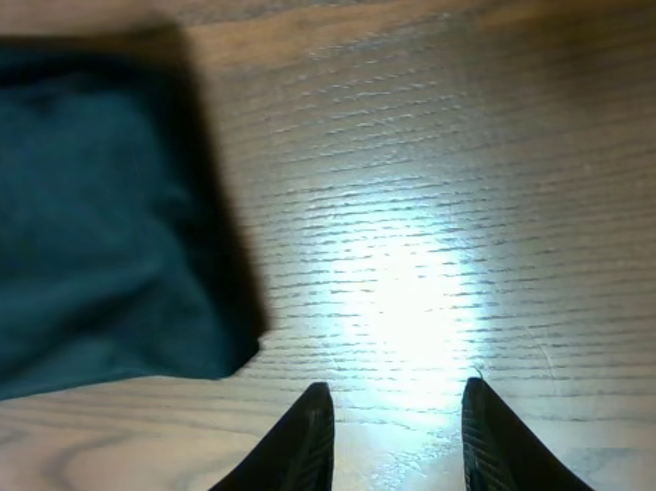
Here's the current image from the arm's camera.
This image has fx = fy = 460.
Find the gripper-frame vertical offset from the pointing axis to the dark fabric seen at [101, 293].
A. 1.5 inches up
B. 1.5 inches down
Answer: B. 1.5 inches down
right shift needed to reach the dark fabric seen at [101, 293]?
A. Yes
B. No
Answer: B. No
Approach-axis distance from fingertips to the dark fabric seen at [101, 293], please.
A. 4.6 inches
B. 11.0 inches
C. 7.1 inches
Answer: A. 4.6 inches
